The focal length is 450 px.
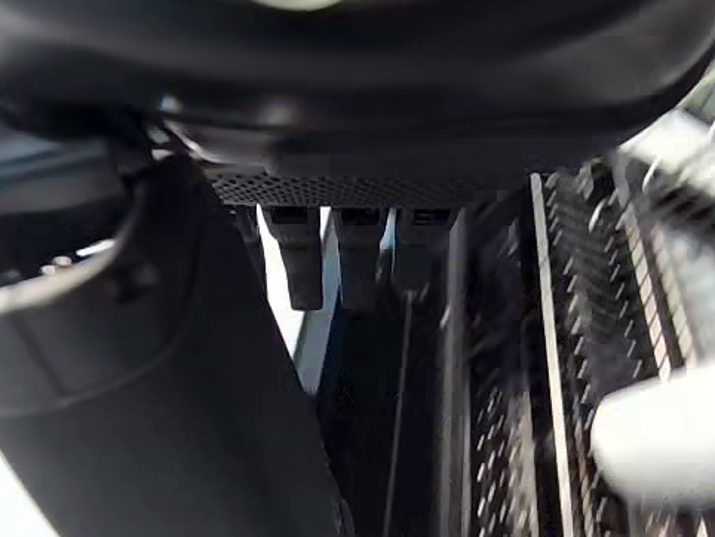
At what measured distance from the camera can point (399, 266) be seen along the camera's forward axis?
0.537 feet

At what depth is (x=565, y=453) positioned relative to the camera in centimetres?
34.0

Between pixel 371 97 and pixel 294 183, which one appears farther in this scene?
pixel 294 183

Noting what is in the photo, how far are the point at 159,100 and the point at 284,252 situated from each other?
0.098m

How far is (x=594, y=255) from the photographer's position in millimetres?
479

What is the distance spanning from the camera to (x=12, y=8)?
41 mm

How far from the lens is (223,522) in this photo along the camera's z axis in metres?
0.065

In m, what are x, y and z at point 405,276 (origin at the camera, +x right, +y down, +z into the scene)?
(0.018, 0.003, 0.166)

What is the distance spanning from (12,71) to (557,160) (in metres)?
0.070

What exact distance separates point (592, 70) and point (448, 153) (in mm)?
19

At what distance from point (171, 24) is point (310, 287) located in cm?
11.9

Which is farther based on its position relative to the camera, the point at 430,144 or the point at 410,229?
the point at 410,229

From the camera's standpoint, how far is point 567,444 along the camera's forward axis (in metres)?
0.345

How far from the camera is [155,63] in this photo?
0.154ft

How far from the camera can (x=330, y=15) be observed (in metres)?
0.045

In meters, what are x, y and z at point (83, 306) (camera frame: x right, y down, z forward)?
(-0.030, 0.004, 0.048)

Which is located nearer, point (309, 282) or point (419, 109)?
point (419, 109)
